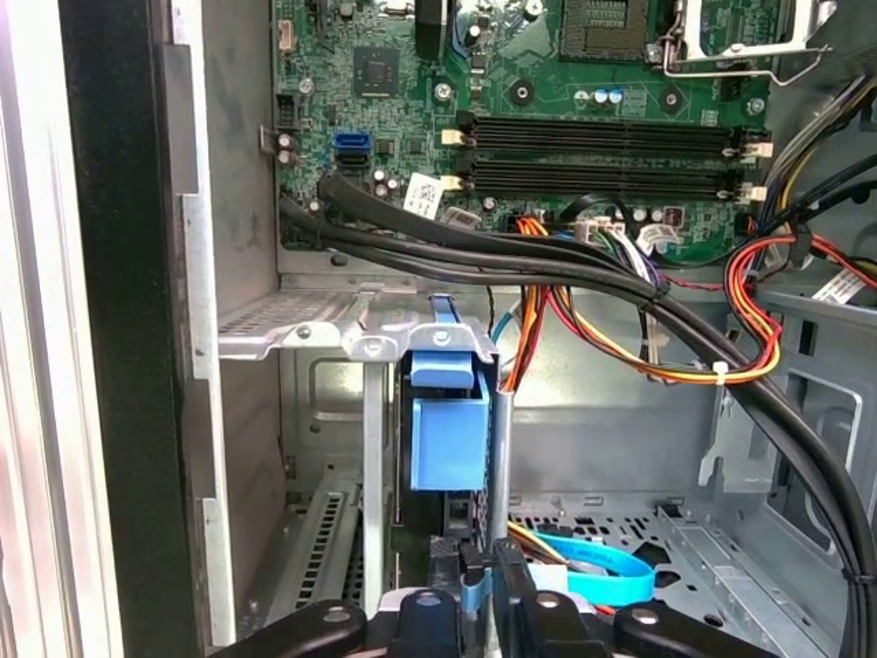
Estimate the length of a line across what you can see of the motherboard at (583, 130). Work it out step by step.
Actual size ~ 23.9 cm
Edges: (276, 130), (763, 130)
Size in pixels = 763 - 276 = 487 px
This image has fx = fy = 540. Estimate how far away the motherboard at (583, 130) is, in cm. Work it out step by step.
Distance = focal length * actual size / size in pixels = 540 * 23.9 / 487 = 26.5 cm
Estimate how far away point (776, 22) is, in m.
0.255
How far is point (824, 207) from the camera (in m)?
0.286
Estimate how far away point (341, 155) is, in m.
0.259
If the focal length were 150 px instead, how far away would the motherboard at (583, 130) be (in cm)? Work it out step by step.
Distance = focal length * actual size / size in pixels = 150 * 23.9 / 487 = 7.4 cm
